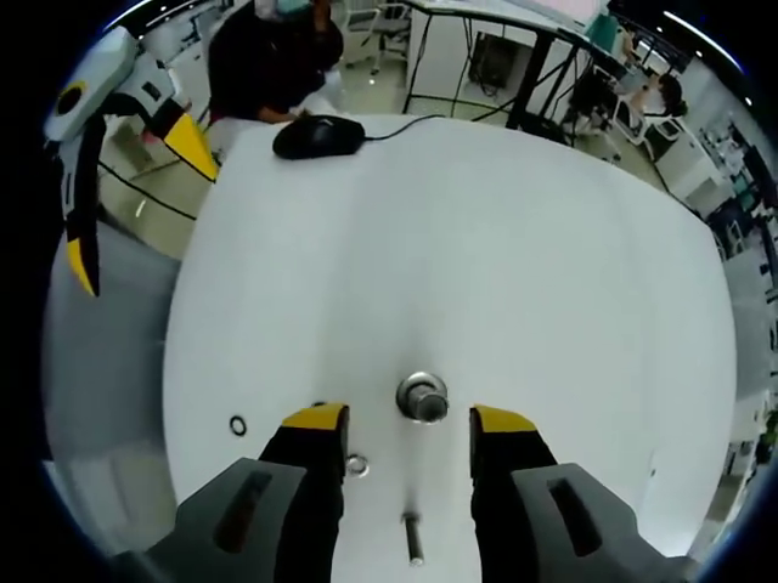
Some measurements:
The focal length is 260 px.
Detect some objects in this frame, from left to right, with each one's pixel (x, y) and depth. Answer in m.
black rubber ring: [237, 425]; 0.167 m
black computer mouse: [308, 136]; 0.227 m
metal cylinder: [422, 397]; 0.121 m
white desk: [433, 271]; 0.212 m

